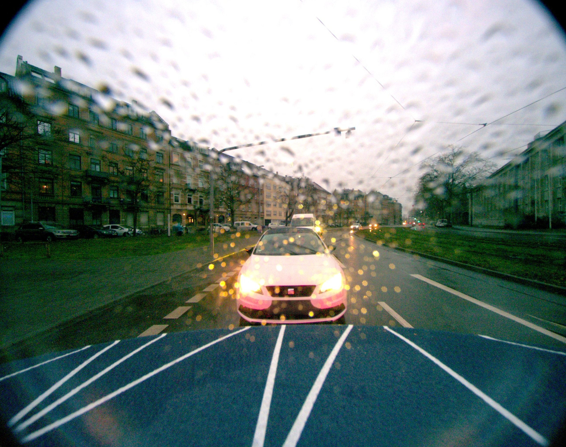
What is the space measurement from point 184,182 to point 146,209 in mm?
8632

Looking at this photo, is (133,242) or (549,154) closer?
(133,242)

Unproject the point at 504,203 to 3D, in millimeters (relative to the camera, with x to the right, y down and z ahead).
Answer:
(46363, -4552, 41831)

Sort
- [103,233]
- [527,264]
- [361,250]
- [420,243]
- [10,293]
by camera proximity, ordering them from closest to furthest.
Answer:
[10,293] < [527,264] < [361,250] < [420,243] < [103,233]

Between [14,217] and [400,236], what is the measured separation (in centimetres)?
4227

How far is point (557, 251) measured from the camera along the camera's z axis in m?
9.32

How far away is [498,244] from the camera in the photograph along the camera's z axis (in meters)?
12.2

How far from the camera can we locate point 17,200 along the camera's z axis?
22325mm

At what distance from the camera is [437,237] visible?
17.6 m

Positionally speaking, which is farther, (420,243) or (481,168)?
(481,168)

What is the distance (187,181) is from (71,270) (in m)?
35.5

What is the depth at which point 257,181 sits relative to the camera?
183ft

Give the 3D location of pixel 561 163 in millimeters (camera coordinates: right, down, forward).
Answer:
(34053, -7579, 24365)

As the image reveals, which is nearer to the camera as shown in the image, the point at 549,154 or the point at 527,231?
the point at 527,231

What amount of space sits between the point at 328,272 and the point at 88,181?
36527mm

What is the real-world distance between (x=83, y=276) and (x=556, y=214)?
39.5 meters

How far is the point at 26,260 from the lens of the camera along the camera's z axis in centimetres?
862

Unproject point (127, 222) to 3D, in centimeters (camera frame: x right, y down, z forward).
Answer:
(-2447, -57, 3105)

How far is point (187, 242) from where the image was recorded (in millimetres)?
16657

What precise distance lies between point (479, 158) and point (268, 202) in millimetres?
47237

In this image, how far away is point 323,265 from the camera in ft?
11.5

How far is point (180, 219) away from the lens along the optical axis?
3863 cm

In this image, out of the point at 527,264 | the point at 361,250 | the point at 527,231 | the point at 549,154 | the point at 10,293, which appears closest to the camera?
the point at 10,293
